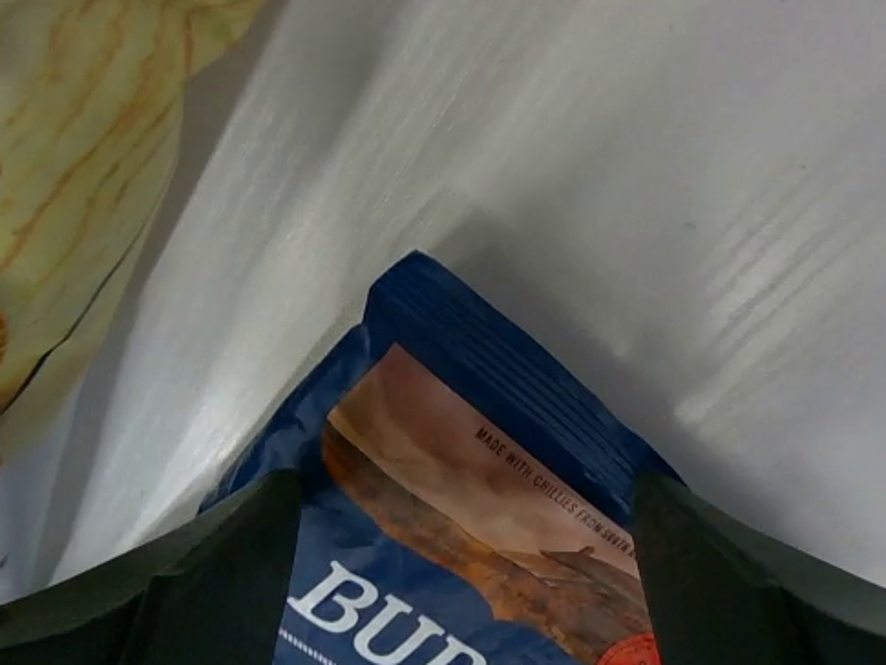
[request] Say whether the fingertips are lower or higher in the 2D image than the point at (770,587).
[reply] higher
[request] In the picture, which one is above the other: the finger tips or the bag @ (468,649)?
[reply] the finger tips
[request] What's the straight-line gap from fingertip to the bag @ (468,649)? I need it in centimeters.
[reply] 4.5 cm
